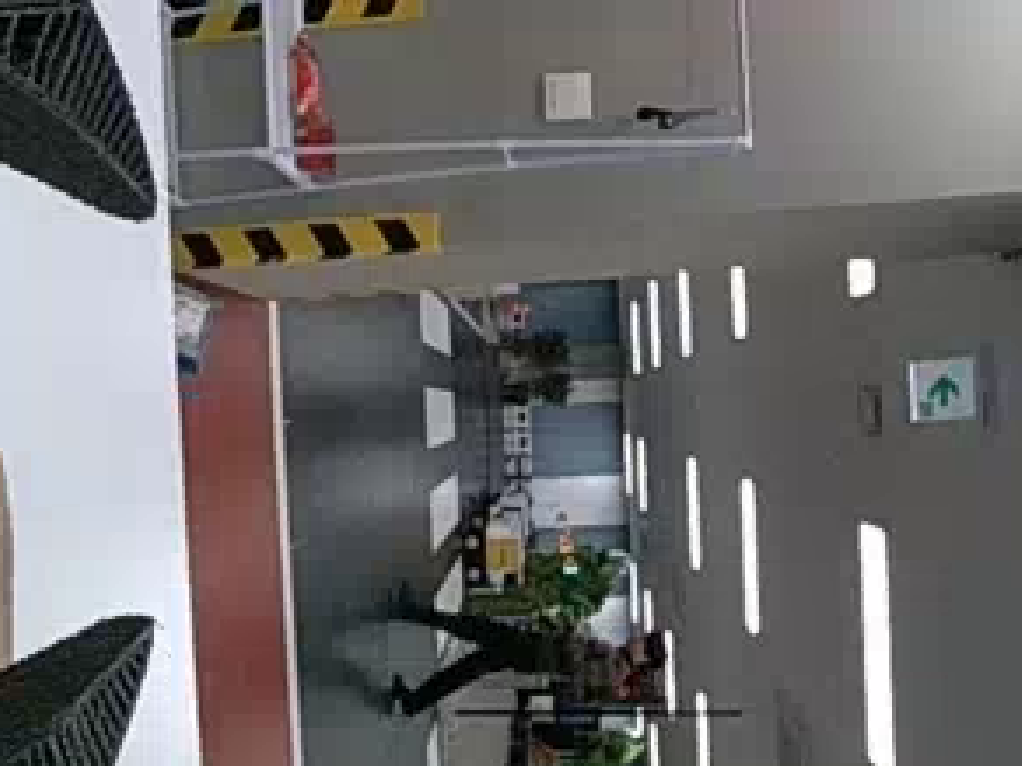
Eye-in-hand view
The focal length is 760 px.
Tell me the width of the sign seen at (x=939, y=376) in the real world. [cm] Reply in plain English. I'd estimate 23 centimeters.
